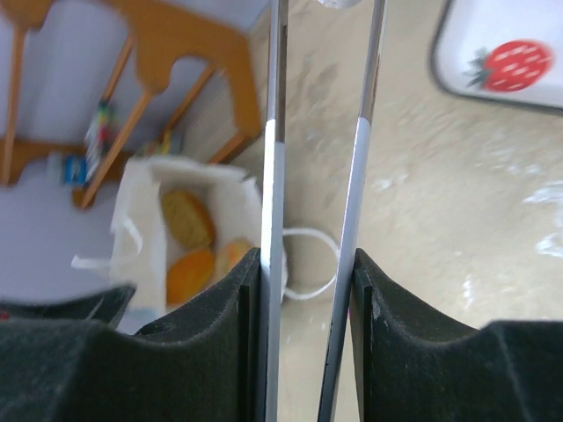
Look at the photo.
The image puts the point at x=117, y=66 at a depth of 64.4 centimetres.
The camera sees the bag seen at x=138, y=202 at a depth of 49.7 centimetres.
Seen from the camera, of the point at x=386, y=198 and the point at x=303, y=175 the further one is the point at x=303, y=175.
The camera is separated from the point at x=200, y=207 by 64.2 centimetres.
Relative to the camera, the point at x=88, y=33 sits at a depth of 58.9 centimetres.
